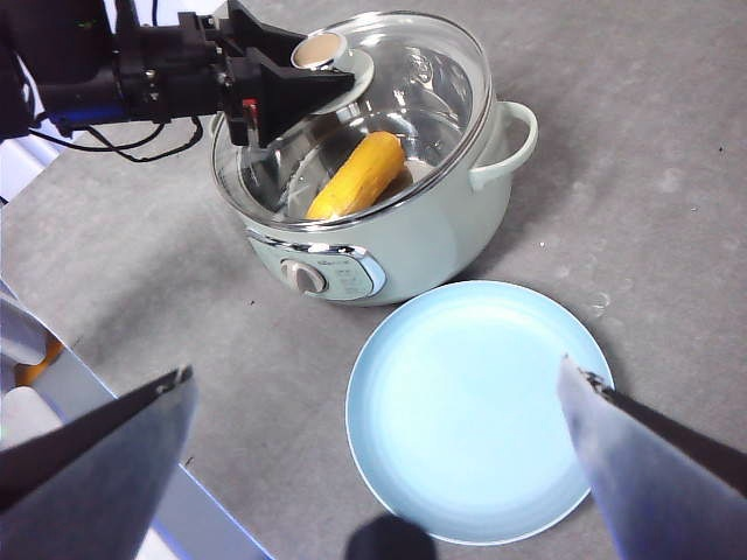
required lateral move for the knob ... Left.
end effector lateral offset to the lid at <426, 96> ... Right by 42 millimeters.
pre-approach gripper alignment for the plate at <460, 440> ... Right by 60 millimeters, down by 188 millimeters.
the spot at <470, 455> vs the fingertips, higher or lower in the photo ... Lower.
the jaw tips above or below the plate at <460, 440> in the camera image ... Above.
